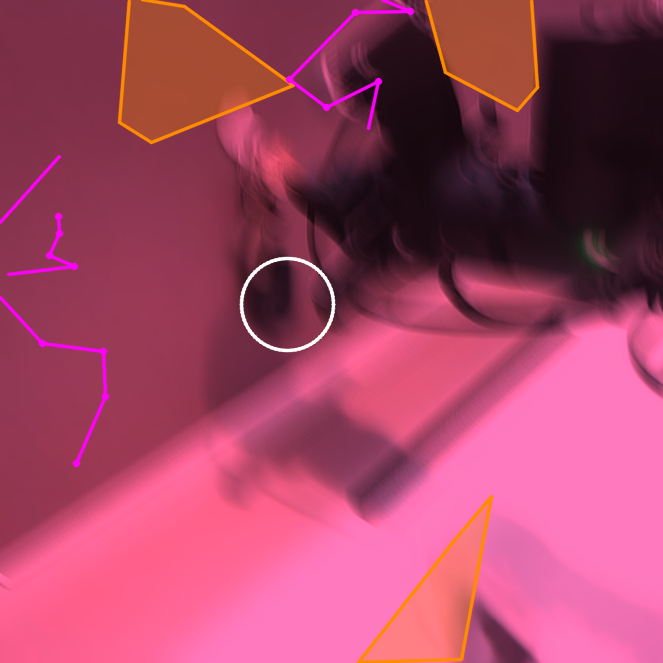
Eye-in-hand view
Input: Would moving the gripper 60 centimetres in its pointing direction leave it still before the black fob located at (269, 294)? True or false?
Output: false
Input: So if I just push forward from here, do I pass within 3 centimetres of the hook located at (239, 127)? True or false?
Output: true
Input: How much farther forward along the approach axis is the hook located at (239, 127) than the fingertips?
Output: roughly 37.0 centimetres
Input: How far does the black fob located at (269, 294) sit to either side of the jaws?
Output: right: 2.1 centimetres
